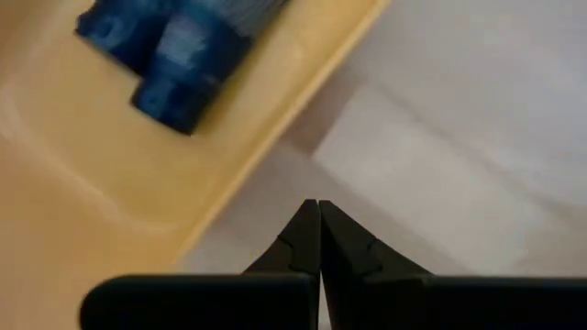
Camera-to-surface at (280, 93) range? Answer in a sentence. In camera coordinates, the surface at (280, 93) has a depth of 14.1 cm.
How far is the surface at (70, 297) located from the surface at (565, 260)? Answer in a sentence. The distance from the surface at (70, 297) to the surface at (565, 260) is 24.3 cm.
Where along the depth axis is the surface at (565, 260), counting from the camera? Answer in a sentence. The surface at (565, 260) appears at a camera distance of 14.1 cm.
What's the camera's distance to the surface at (105, 115)? Answer in a sentence. Along the camera's viewing axis, the surface at (105, 115) is 14.6 cm out.
So is the surface at (334, 185) further from the camera than 6.2 cm, would you say? Answer yes or no. yes
how far apart the surface at (105, 115) and the surface at (334, 185)
Answer in a sentence. The actual distance between the surface at (105, 115) and the surface at (334, 185) is close to 11.7 cm.
